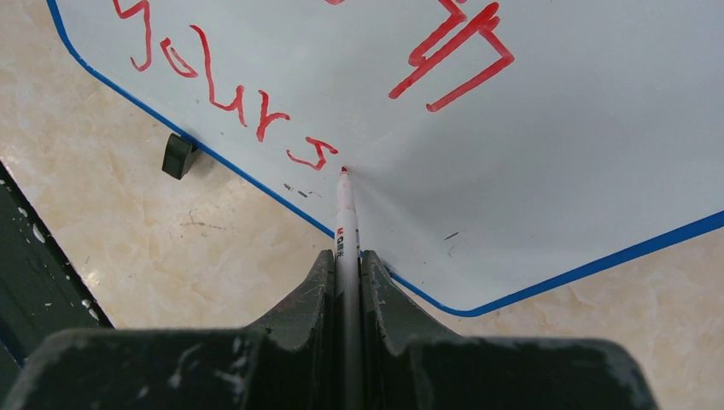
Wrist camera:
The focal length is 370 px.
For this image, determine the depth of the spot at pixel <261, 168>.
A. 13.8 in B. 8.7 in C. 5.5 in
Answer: B.
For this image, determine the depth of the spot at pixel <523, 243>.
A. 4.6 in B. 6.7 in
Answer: B.
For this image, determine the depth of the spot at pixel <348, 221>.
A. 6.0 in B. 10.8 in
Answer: A.
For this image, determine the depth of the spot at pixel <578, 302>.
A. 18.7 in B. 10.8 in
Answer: B.
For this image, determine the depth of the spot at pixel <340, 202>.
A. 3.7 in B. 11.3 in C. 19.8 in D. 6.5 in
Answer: D.
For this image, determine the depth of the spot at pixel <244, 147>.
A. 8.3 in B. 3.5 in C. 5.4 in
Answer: A.
